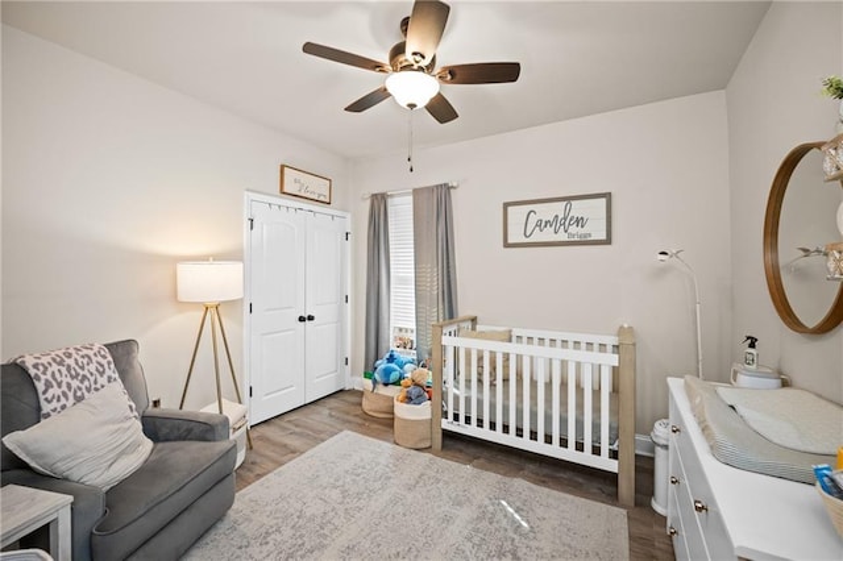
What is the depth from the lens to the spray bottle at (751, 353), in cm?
163.0
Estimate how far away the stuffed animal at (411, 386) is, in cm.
291.0
